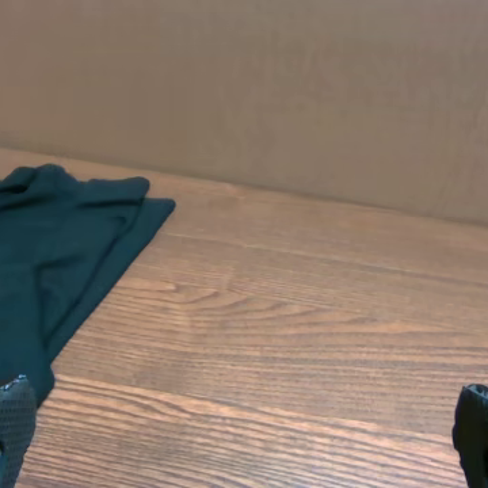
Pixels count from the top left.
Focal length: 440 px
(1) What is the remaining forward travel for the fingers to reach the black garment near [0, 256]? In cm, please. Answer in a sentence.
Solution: Depth-wise, along the approach, the black garment near [0, 256] lies in front of the fingers by 27.4cm.
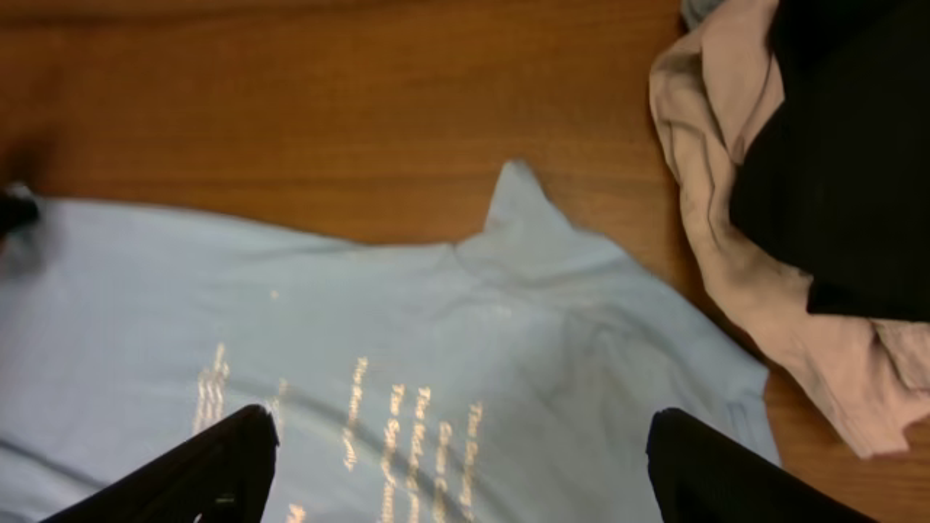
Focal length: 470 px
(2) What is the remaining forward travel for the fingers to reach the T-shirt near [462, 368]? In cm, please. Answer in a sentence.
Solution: Depth-wise, along the approach, the T-shirt near [462, 368] lies in front of the fingers by 20.8cm.
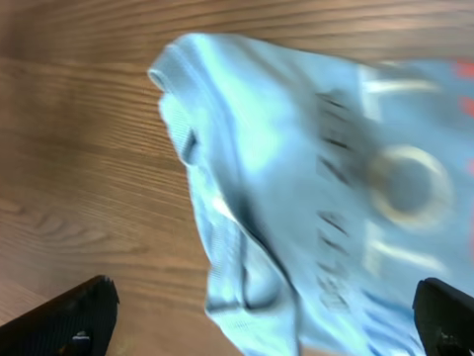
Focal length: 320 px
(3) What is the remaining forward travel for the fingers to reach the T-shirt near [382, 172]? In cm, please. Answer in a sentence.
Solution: Depth-wise, along the approach, the T-shirt near [382, 172] lies in front of the fingers by 11.3cm.
